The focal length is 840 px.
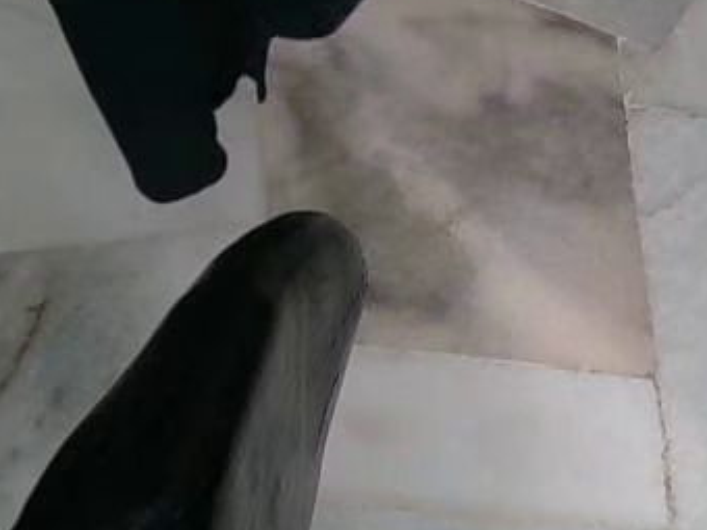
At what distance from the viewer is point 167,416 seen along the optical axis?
0.065 metres

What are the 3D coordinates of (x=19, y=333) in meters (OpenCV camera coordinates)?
(-0.272, 0.056, 0.726)

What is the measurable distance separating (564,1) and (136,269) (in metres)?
0.427

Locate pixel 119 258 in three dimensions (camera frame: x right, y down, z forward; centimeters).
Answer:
(-19.2, -0.6, 72.4)

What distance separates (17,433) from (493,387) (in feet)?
1.256

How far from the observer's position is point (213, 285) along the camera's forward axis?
0.261 ft

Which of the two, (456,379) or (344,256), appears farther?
(456,379)

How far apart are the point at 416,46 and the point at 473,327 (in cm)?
24.5

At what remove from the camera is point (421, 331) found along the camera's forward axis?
2.188ft

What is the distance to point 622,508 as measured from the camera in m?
0.618

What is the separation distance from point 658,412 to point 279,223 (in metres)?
0.597

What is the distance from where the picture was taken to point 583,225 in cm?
66.1

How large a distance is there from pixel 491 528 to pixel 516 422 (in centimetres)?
8.0

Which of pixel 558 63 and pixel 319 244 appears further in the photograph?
pixel 558 63

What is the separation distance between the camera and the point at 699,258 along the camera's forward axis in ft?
2.109

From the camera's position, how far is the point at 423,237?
681 millimetres

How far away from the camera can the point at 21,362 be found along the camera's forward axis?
28.37 inches

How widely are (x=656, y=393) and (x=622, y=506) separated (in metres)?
0.088

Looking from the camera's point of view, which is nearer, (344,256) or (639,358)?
(344,256)

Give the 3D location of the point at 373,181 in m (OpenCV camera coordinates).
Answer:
(0.018, -0.069, 0.696)

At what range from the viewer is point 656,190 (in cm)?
65.8
